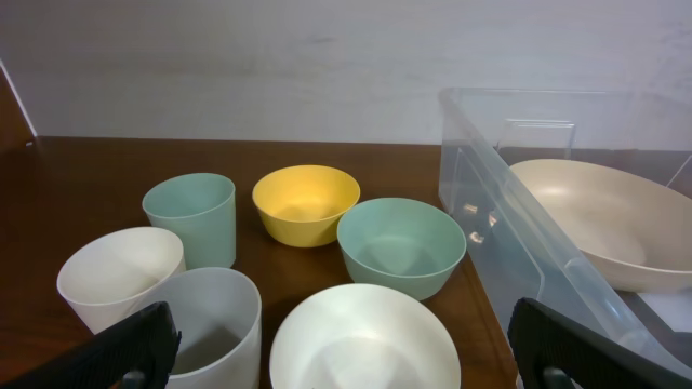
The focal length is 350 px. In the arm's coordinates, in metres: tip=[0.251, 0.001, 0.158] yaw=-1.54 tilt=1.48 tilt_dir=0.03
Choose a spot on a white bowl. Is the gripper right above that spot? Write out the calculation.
White bowl: at (361, 339)
Where the gripper would land: below the image
Gap right in the image ≈ 0.015 m
Gap up in the image ≈ 0.113 m
Image right, in the arm's axes = (cos(yaw), sin(yaw)) = (cos(-1.54), sin(-1.54)) = (0.031, -1.000)
Image up, in the arm's axes = (-sin(yaw), cos(yaw)) = (1.000, 0.031)
Move = gap right * image right + gap up * image up = 0.015 * (0.031, -1.000) + 0.113 * (1.000, 0.031) = (0.113, -0.011) m
New position = tip + move = (0.251, 0.001) + (0.113, -0.011) = (0.364, -0.010) m
Length of the move = sqrt(0.113^2 + (-0.011)^2) = 0.114 m
Lined up (within 0.02 m)? 0.114 >= 0.02, so no
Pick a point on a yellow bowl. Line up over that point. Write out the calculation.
Yellow bowl: at (306, 193)
Where the gripper would land: below the image
Gap right in the image ≈ -0.048 m
Gap up in the image ≈ 0.319 m
Image right, in the arm's axes = (cos(yaw), sin(yaw)) = (cos(-1.54), sin(-1.54)) = (0.031, -1.000)
Image up, in the arm's axes = (-sin(yaw), cos(yaw)) = (1.000, 0.031)
Move = gap right * image right + gap up * image up = -0.048 * (0.031, -1.000) + 0.319 * (1.000, 0.031) = (0.318, 0.058) m
New position = tip + move = (0.251, 0.001) + (0.318, 0.058) = (0.569, 0.059) m
Length of the move = sqrt(0.318^2 + 0.058^2) = 0.323 m
Already lined up (within 0.02 m)? 0.323 >= 0.02, so no
